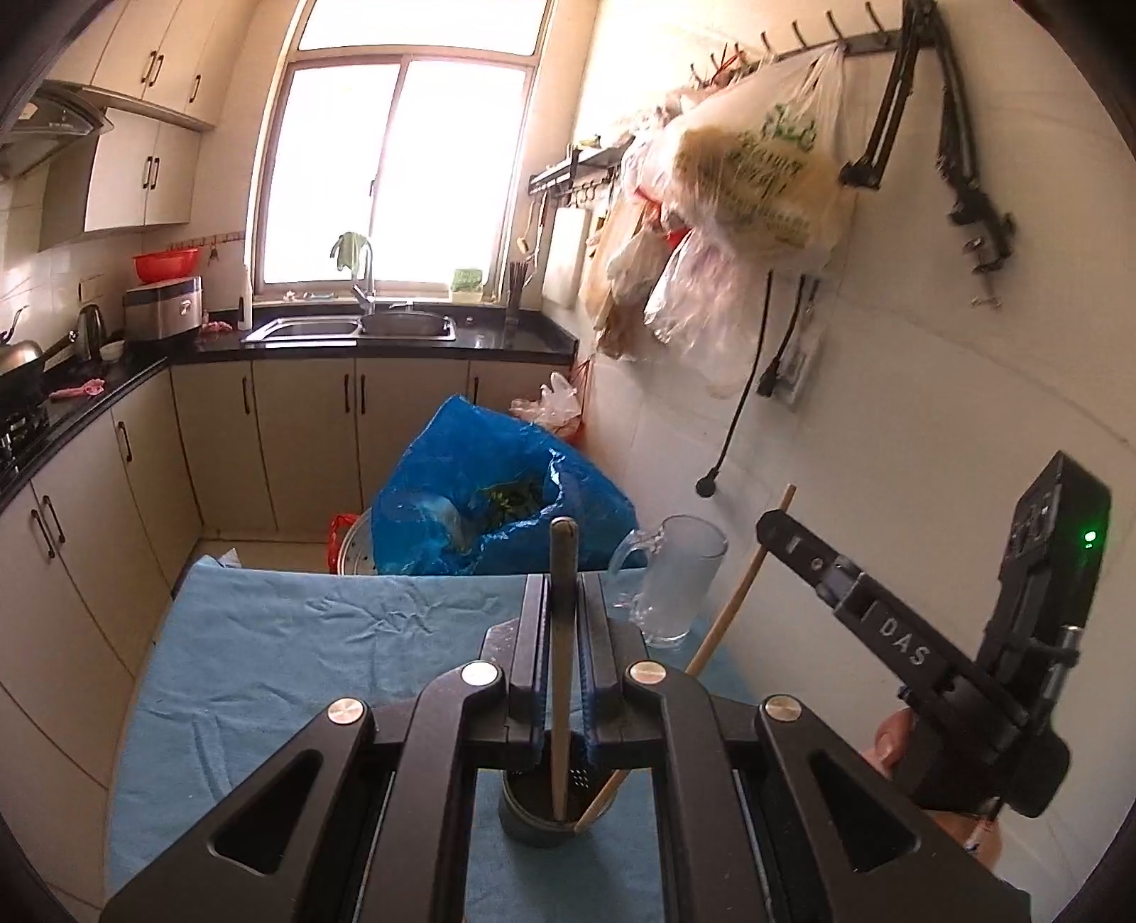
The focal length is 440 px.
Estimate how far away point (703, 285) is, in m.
0.585
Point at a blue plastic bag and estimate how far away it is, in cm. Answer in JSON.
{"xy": [432, 510], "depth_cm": 73.4}
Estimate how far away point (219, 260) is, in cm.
124.5
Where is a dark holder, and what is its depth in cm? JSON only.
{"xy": [526, 793], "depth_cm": 24.5}
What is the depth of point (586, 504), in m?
0.741
